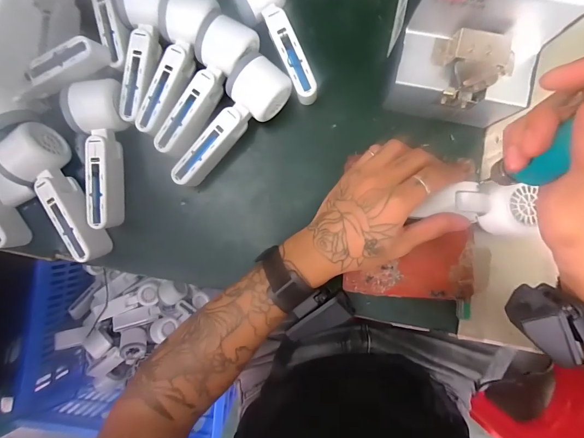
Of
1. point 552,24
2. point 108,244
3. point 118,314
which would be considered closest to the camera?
point 552,24

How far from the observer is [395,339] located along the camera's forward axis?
51.0cm

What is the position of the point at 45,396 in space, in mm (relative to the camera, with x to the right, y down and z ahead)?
(-552, 396, 756)

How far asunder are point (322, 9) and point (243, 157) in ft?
0.652

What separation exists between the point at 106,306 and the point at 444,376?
69.6 centimetres

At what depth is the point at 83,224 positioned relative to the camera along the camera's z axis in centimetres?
35.5

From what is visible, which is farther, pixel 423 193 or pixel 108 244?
pixel 108 244

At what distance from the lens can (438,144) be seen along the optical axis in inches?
14.82

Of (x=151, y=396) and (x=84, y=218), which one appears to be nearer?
(x=151, y=396)

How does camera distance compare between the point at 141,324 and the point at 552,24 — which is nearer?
the point at 552,24

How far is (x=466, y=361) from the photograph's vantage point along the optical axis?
0.488 m

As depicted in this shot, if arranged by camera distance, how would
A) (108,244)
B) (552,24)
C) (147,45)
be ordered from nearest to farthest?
(552,24), (147,45), (108,244)

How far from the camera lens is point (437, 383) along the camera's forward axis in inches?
19.11

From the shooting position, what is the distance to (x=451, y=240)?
0.334m

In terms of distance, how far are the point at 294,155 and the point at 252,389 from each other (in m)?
0.365

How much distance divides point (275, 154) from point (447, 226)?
0.196m

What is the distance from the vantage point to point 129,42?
34.6 centimetres

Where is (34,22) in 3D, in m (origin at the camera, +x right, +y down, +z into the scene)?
(-0.276, -0.212, 0.338)

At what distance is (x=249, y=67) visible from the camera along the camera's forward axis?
1.114 ft

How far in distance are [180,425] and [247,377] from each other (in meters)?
0.245

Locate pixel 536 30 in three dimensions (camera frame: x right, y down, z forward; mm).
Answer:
(211, -163, 273)

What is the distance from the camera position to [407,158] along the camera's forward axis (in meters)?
0.292

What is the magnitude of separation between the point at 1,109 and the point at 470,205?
0.498m
